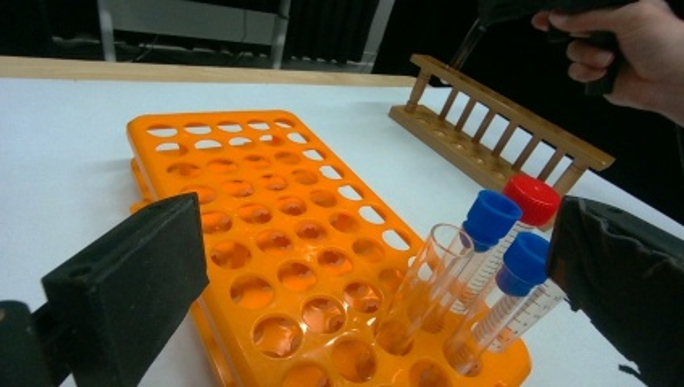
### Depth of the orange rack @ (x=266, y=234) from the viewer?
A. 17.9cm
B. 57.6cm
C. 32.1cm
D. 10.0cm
A. 17.9cm

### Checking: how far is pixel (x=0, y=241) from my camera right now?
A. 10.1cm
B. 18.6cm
B. 18.6cm

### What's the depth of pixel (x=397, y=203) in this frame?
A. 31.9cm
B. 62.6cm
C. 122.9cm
A. 31.9cm

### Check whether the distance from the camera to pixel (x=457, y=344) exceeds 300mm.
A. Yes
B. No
B. No

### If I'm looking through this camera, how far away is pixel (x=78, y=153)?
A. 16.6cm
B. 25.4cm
B. 25.4cm

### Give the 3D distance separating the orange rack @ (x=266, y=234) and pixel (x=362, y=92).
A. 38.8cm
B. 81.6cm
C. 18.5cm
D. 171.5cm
A. 38.8cm

